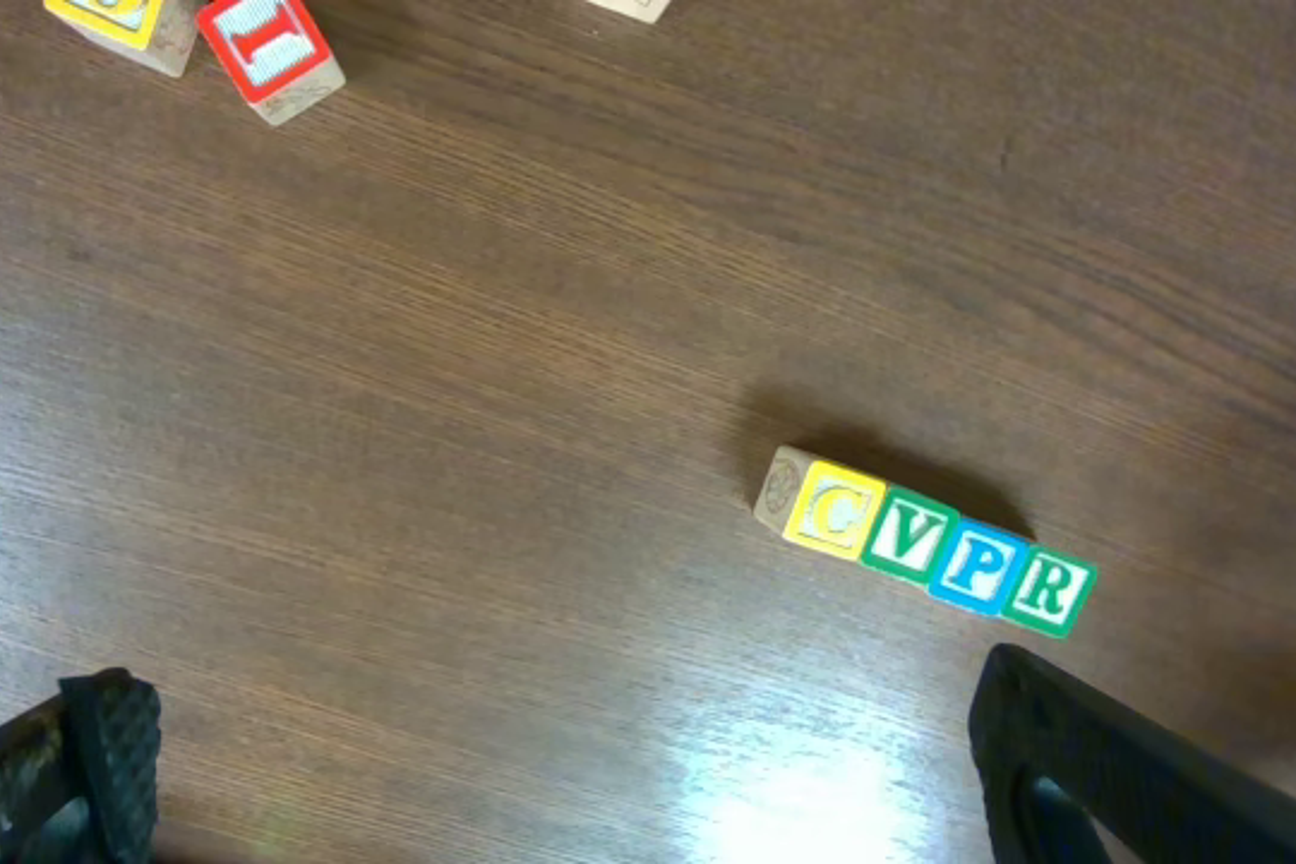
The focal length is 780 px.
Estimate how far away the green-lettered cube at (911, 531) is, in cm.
27.9
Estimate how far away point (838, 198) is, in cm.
28.2
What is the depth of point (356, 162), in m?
0.265
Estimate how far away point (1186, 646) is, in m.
0.327
